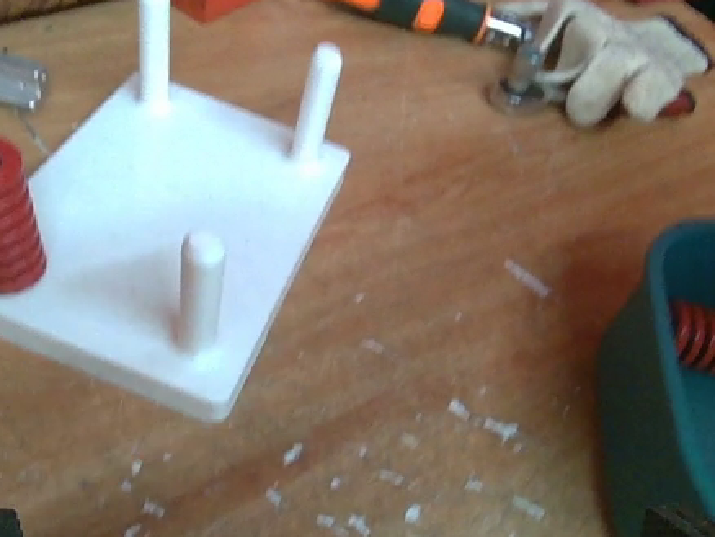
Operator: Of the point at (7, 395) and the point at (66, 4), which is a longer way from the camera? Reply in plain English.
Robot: My answer is the point at (66, 4).
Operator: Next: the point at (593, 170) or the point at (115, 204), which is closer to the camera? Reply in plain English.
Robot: The point at (115, 204) is nearer the lens.
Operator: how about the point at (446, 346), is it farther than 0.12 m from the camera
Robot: Yes
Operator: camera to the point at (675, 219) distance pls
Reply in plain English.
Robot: 0.387 m from the camera.
